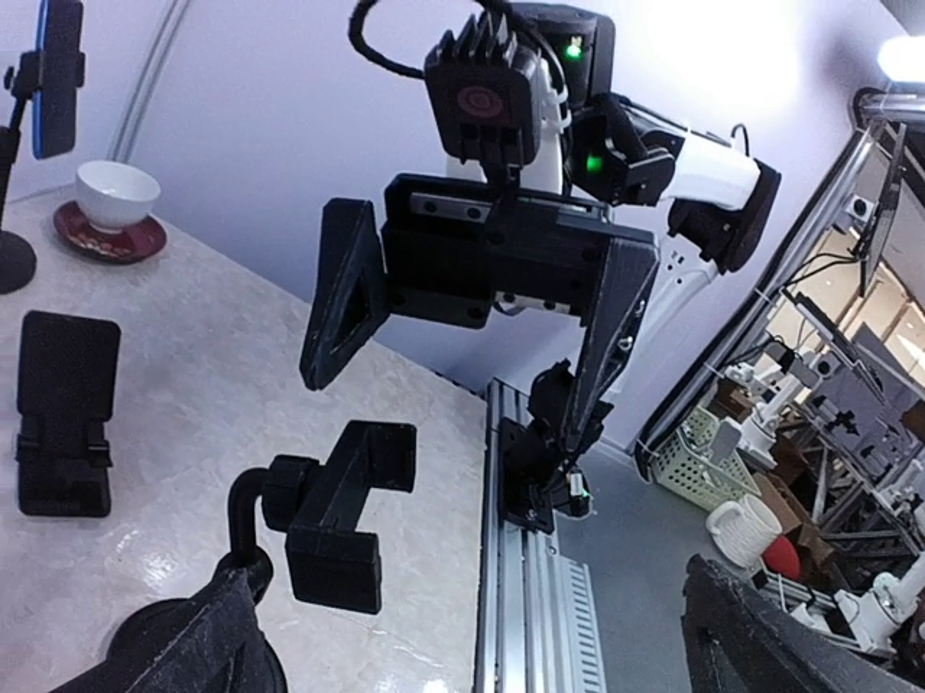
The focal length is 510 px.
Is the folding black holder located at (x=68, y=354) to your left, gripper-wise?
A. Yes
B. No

A

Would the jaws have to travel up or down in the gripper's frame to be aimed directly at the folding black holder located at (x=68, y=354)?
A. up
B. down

B

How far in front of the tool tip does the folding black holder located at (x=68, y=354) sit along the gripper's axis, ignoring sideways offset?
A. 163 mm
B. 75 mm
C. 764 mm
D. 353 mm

A

